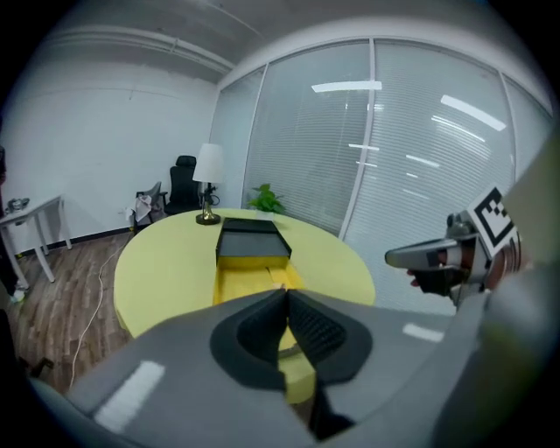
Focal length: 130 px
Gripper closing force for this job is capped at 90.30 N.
1. Which one's further back, the spot at pixel (188, 170) or the point near (252, 241)?
the spot at pixel (188, 170)
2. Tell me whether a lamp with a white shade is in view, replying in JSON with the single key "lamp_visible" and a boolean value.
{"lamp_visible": true}
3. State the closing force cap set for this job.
90.30 N
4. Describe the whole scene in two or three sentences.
A round yellow-green table stands in a room with a wood-look floor, holding an open yellow and black case, a lamp with a white shade and a leafy green plant. Behind it are tall glass panels with blinds, a black office chair and a plain white wall. Dark gripper fingers show at the bottom, and another gripper-like device with a black-and-white square marker is on the right.
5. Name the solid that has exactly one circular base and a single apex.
A cone
6. camera to the spot at pixel (168, 186) distance pls
Use cm.
168.3 cm
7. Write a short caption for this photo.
Robot gripper facing a round table
8. What distance is the spot at pixel (356, 216) from the camera at in cm?
77.8 cm
